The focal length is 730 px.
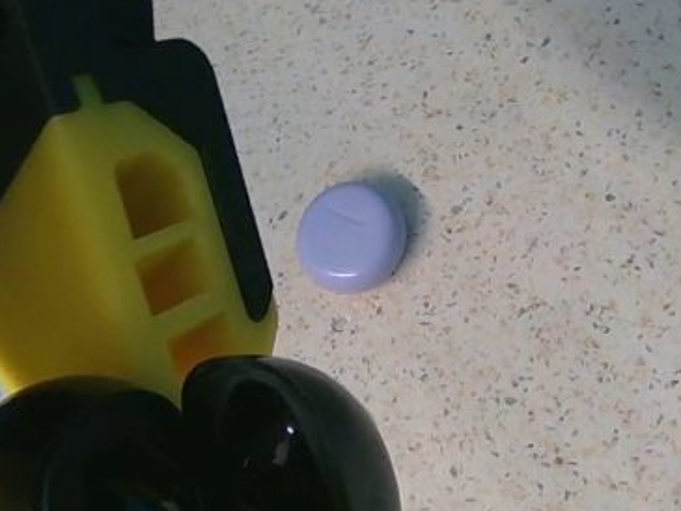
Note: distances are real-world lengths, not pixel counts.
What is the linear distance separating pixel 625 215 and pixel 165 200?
0.225 metres

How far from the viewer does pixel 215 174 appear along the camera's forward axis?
109mm

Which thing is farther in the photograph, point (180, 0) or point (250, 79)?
point (180, 0)

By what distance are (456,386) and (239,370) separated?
0.692 feet

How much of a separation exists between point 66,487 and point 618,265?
0.242 m

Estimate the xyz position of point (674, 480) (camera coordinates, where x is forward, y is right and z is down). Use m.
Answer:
(0.246, 0.117, 0.079)

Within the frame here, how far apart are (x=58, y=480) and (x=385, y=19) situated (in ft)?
1.050

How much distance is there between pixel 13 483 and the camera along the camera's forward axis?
0.084 meters

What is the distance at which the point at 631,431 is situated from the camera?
10.13 inches

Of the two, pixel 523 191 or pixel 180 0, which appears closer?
pixel 523 191

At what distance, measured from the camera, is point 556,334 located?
0.920ft

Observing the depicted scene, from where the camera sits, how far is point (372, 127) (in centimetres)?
34.8

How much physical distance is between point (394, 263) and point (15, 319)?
207 mm

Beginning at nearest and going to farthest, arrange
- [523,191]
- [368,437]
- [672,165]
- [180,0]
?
[368,437] → [672,165] → [523,191] → [180,0]

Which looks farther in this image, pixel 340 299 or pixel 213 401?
pixel 340 299

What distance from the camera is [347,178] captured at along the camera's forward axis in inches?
13.55

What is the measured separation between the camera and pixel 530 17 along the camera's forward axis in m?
0.331

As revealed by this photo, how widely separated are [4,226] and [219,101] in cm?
3.6

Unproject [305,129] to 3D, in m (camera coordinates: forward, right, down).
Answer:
(0.364, -0.017, -0.061)

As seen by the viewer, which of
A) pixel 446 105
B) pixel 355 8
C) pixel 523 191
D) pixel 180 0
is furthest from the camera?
pixel 180 0

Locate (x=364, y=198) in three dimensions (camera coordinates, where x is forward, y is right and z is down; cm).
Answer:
(31.4, 1.1, -2.4)

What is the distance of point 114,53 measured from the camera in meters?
0.099

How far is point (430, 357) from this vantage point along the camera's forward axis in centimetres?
29.8
